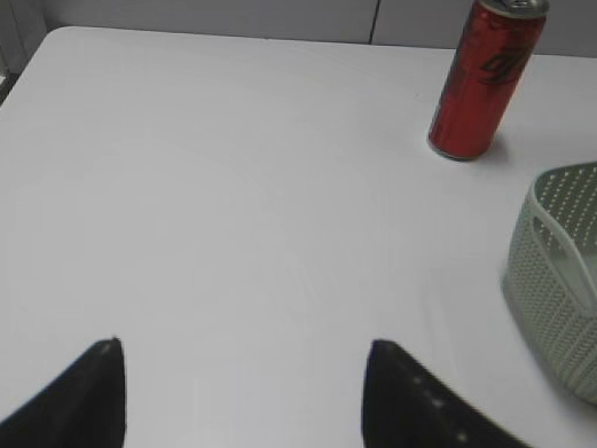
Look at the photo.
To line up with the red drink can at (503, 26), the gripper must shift right.
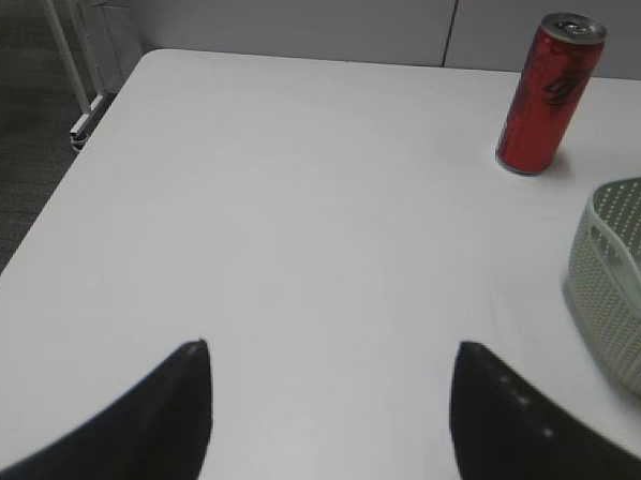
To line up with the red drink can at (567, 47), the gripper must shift right.
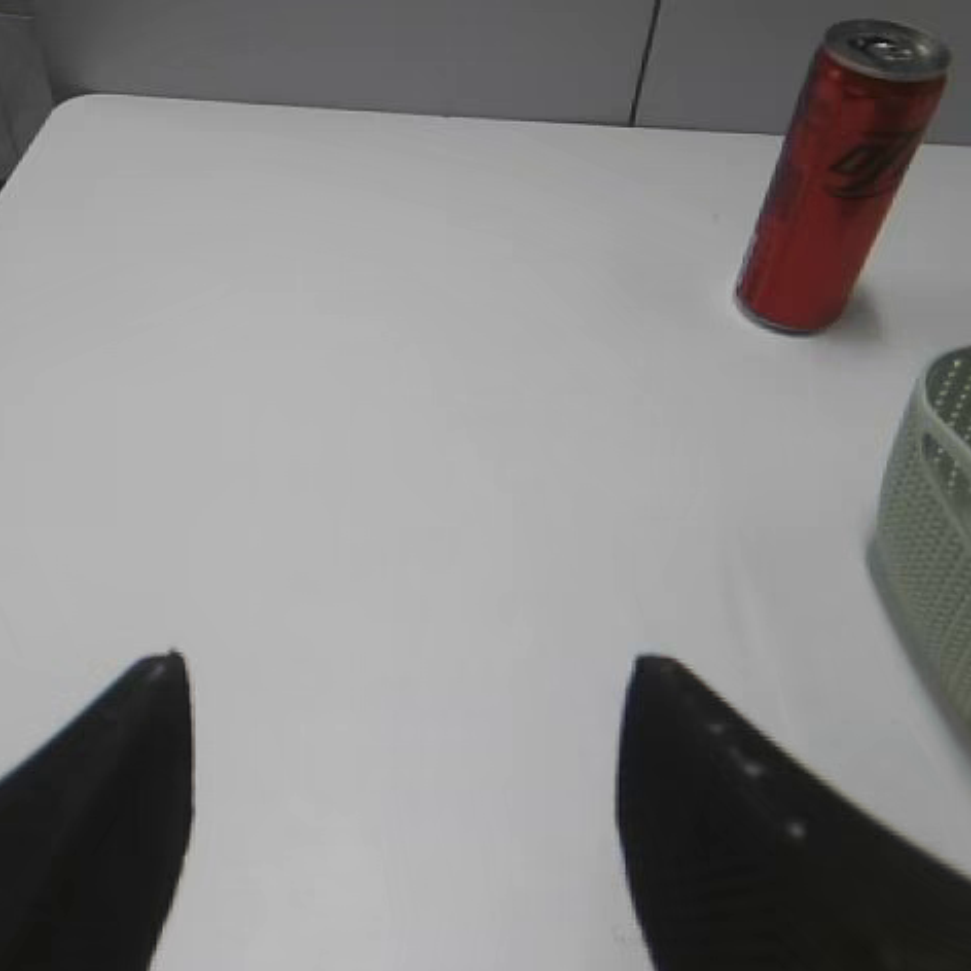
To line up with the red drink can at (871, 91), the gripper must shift right.
